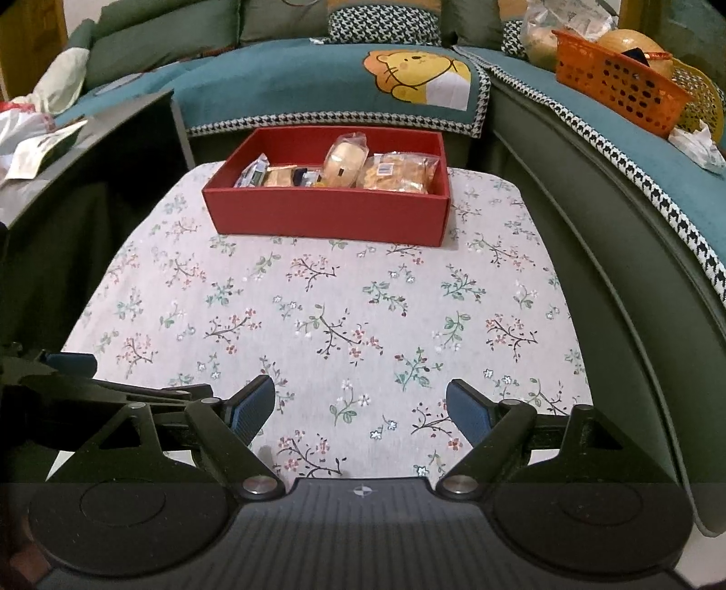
[INFO] camera range to the spot at (239, 441): 0.07 m.
[INFO] the spot at (385, 245) distance from lens: 0.38 m.
[INFO] the spot at (251, 138) distance from lens: 0.43 m.
[INFO] measured depth of the floral tablecloth at (326, 317): 0.32 m.
[INFO] farther target (the round yellow bun at (344, 161), the cartoon lion cover at (417, 78)): The cartoon lion cover.
[INFO] the spot at (318, 413) depth estimate: 0.27 m.
[INFO] the spot at (380, 397) compared to the red box at (326, 212), nearer: The spot at (380, 397).
[INFO] the spot at (381, 248) depth from viewpoint: 0.38 m.
